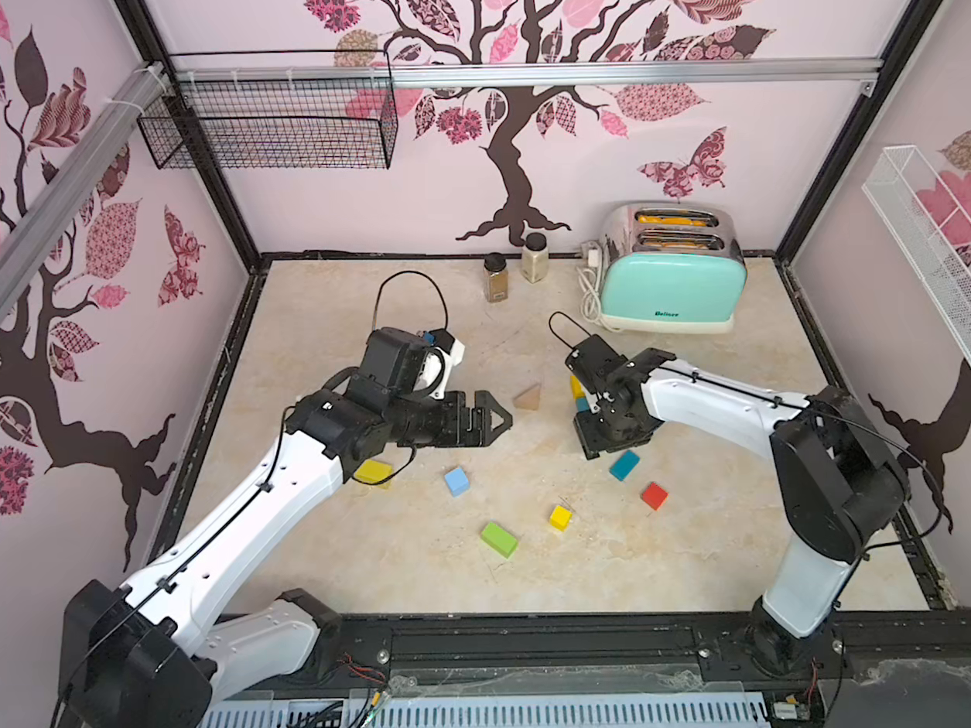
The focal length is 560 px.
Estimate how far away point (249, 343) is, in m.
1.099
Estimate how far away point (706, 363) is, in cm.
106.4
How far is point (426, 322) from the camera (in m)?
1.133
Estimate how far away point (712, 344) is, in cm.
108.6
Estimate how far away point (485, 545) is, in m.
0.847
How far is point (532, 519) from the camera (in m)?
0.876
